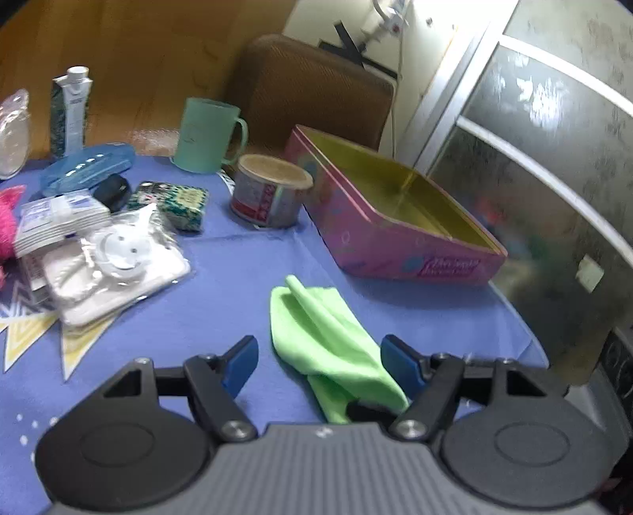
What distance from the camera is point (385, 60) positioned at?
0.492 metres

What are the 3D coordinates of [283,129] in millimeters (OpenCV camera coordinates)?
(-71, -245, 467)

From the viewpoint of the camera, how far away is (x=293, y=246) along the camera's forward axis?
0.289m

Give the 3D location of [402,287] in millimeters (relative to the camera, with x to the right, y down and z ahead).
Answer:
(87, 18, 318)

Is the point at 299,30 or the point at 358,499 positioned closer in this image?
the point at 358,499

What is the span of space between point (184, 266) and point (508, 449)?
8.48 inches

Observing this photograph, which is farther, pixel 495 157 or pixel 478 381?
pixel 495 157

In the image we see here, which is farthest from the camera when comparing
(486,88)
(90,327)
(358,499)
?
(486,88)

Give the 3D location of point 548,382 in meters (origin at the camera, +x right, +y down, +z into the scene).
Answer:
(0.070, 0.035, 0.067)

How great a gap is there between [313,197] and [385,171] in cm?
28.3

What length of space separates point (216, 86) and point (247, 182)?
24.9cm

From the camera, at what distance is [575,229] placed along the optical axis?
0.429 meters

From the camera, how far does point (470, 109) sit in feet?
1.885

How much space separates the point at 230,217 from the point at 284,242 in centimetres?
6.4

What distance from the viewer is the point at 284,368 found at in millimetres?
177

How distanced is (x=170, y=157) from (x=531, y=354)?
0.590m

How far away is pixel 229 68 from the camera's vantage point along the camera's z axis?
1.213 feet

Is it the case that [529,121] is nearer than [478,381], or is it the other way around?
[478,381]

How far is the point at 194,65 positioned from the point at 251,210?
0.282 meters

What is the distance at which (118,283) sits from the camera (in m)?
0.156

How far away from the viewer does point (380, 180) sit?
1.940 feet

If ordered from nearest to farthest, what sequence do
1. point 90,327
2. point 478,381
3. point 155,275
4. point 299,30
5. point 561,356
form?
point 478,381 < point 90,327 < point 155,275 < point 299,30 < point 561,356

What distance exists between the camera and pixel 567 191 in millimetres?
432
